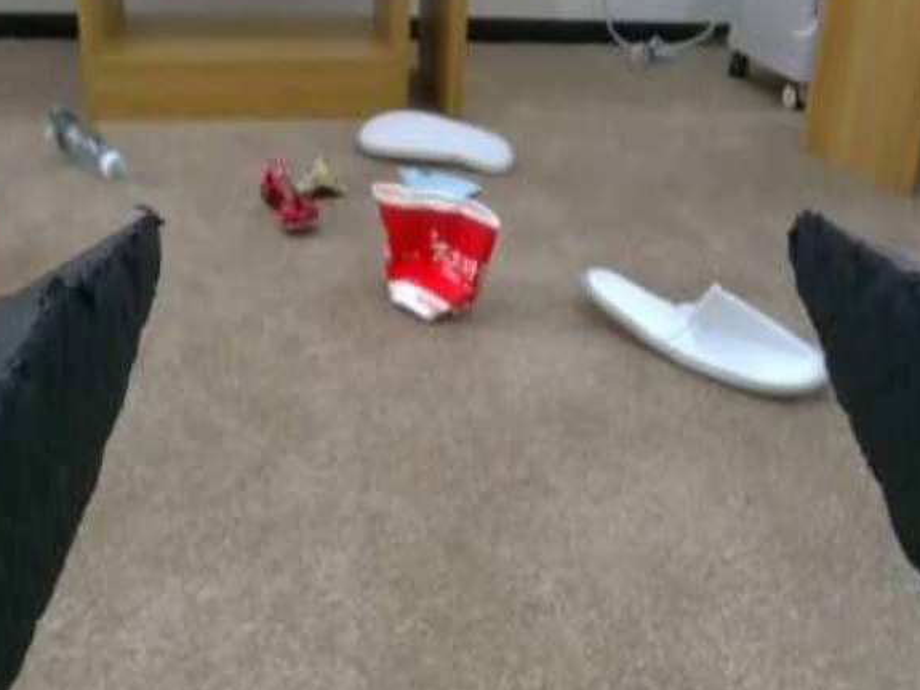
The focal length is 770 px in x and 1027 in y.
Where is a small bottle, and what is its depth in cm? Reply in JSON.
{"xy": [80, 141], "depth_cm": 118.1}
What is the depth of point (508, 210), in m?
1.153
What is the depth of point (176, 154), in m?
1.276
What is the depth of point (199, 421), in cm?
70.9
